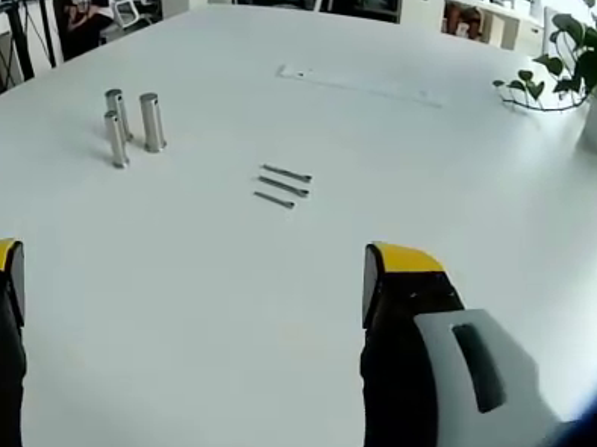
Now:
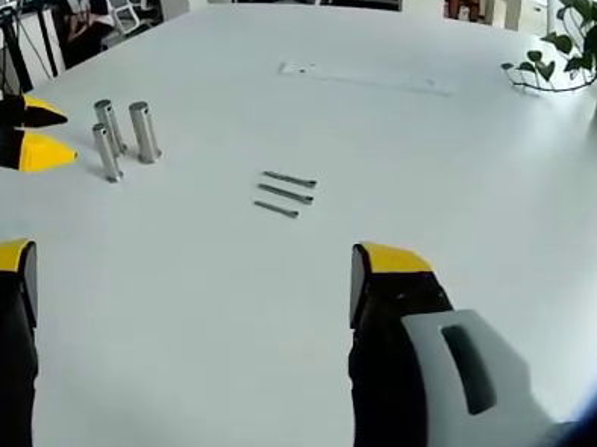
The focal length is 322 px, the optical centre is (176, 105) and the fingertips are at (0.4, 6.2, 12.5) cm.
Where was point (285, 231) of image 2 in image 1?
[283, 223]
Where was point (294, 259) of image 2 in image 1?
[291, 247]
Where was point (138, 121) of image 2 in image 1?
[147, 112]
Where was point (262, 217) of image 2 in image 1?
[260, 209]
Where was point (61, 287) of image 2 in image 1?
[61, 272]
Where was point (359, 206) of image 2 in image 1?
[353, 205]
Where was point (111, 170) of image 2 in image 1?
[119, 157]
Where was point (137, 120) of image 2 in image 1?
[146, 110]
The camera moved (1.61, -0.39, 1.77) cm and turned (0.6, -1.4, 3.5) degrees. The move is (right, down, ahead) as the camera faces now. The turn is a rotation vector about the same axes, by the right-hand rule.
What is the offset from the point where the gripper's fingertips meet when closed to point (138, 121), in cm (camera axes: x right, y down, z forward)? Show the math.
In image 1: (147, 112)
Lens distortion: small
With the camera's turn undone = (147, 112) rotated by (-0.6, 1.4, -3.5) degrees = (155, 117)
Parallax in x = 155 - 138 = 17 px
Pixels from centre = 155 - 176 = -21 px
Depth = (focal length × move right - pixels from centre × move ahead) / parallax = (322 × 1.61 - (-21) × 1.77) / 17 = (518.42 - (-37.17)) / 17 = 555.59 / 17 = 32.7 cm
Right of the camera = (x - centre x) × depth / focal length = (138 - 176) × 32.7 / 322 = -3.9 cm
Down from the camera = (y - centre y) × depth / focal length = (121 - 105) × 32.7 / 322 = 1.6 cm
Offset = (right, down, depth) - fingertips = (-3.9, 1.6, 32.7) - (0.4, 6.2, 12.5) = (-4.3, -4.6, 20.2) cm
Between the fingers? no
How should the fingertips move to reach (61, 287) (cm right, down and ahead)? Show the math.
In image 1: (61, 272)
Lens distortion: too large to triangulate
Estimated depth ≈ 20.6 cm
Right of the camera ≈ -8.8 cm
Down from the camera ≈ 13.8 cm
Offset = (right, down, depth) - fingertips = (-8.8, 13.8, 20.6) - (0.4, 6.2, 12.5) = (-9.2, 7.6, 8.1) cm
Between the fingers? no
